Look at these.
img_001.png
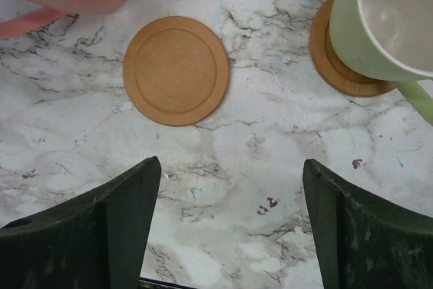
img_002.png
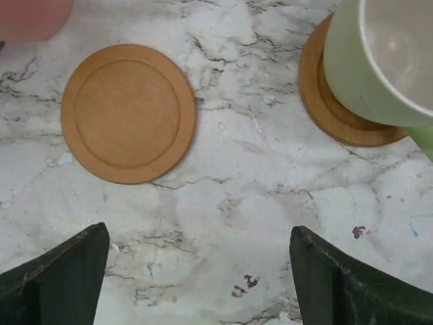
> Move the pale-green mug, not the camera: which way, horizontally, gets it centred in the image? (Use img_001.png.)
left
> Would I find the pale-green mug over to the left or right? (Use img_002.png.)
right
